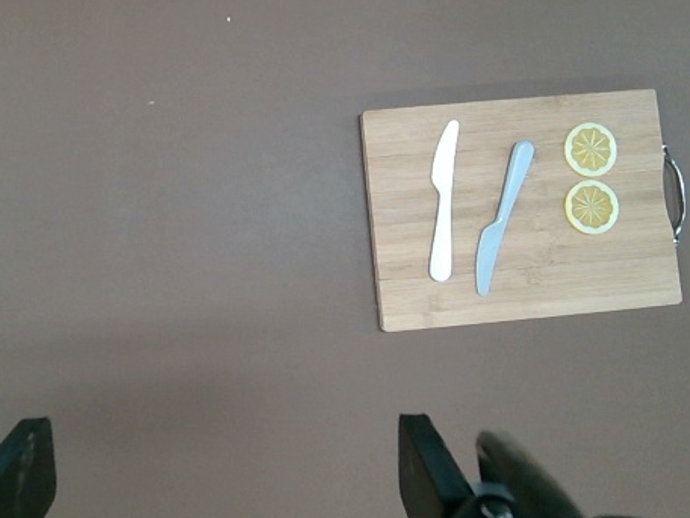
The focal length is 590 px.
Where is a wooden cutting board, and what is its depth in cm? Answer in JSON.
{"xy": [554, 270], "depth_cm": 63.0}
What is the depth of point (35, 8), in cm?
64.7
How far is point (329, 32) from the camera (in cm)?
65.1
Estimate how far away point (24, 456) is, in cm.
13.1
